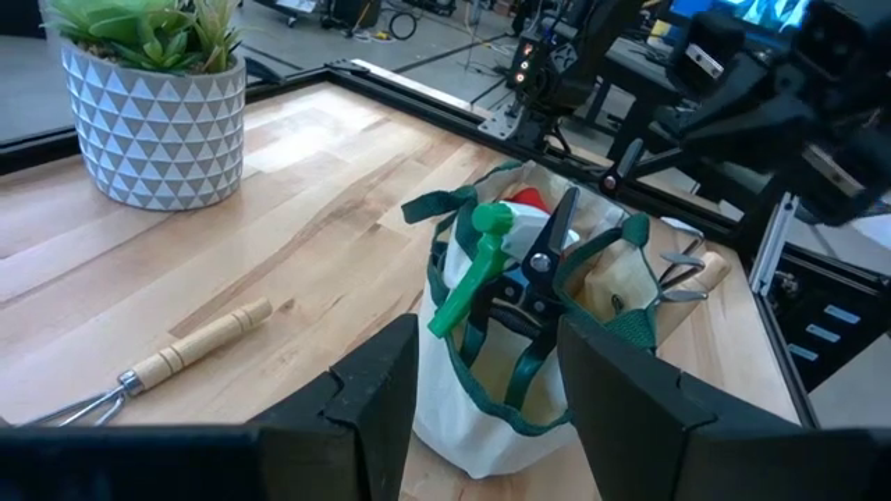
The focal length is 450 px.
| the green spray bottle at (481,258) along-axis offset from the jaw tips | 112 millimetres |
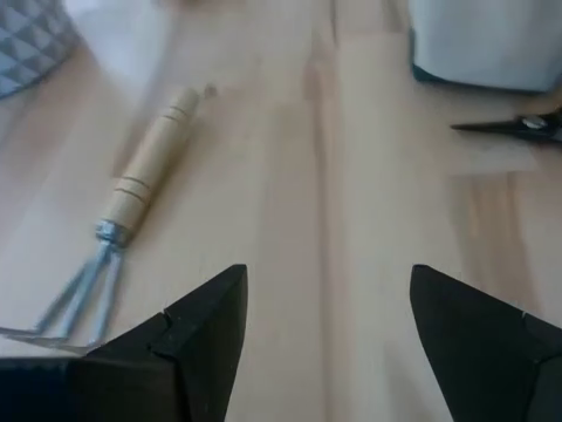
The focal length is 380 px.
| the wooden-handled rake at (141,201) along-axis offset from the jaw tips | 81 millimetres |
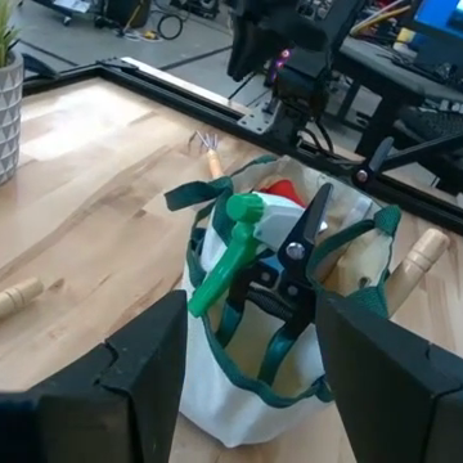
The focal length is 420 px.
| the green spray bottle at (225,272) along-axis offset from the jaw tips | 109 millimetres |
